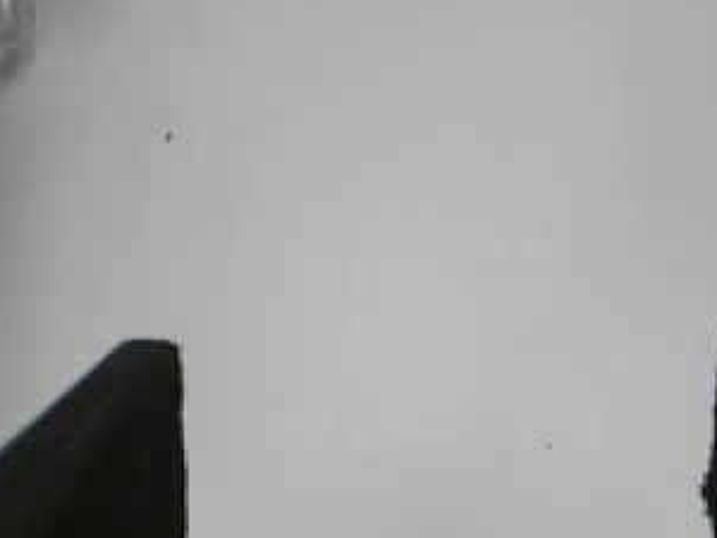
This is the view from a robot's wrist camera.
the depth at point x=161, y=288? Approximately 447 millimetres.
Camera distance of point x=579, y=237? I'd say 393 millimetres.
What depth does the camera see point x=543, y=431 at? Its depth is about 402 millimetres.
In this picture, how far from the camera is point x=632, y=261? That's 387 millimetres.
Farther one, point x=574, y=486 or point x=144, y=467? Point x=574, y=486, it's more distant.
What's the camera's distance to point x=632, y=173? The depth is 385 millimetres.
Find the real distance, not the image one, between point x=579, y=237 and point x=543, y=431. It's about 67 millimetres.
